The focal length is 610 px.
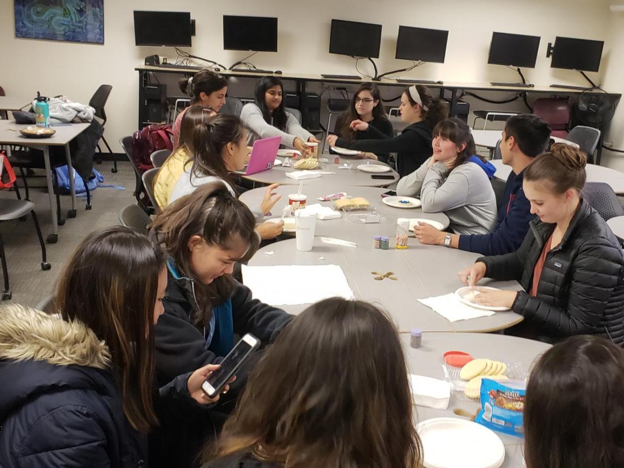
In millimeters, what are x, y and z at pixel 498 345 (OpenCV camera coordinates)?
(580, 345, 1876)

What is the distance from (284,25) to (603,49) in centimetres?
449

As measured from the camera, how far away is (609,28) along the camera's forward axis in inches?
332

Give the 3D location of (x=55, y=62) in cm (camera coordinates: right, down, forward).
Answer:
(-316, -211, 749)

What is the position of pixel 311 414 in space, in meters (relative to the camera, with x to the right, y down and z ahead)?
(0.00, 0.28, 0.95)

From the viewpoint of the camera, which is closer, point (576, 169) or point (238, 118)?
point (576, 169)

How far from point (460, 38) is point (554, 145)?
21.1 feet

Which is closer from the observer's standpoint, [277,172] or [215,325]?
[215,325]

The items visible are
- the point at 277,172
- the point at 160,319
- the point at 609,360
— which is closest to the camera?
the point at 609,360

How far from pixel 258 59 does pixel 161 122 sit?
1.54 meters

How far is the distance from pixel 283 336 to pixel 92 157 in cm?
516

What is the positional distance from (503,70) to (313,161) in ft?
16.8

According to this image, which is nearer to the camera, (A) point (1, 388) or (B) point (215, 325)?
(A) point (1, 388)

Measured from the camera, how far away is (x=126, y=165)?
302 inches

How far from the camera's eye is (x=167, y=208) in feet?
5.98

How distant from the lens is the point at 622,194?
4387mm

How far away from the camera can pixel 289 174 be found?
13.6 ft

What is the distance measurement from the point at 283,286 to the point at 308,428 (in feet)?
4.31

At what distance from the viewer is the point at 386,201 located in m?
3.55

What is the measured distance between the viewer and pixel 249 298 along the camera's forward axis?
2.01m

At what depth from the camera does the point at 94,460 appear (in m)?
1.17

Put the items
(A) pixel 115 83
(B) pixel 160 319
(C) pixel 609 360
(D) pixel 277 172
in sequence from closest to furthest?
(C) pixel 609 360
(B) pixel 160 319
(D) pixel 277 172
(A) pixel 115 83

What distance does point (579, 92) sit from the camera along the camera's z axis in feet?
27.1
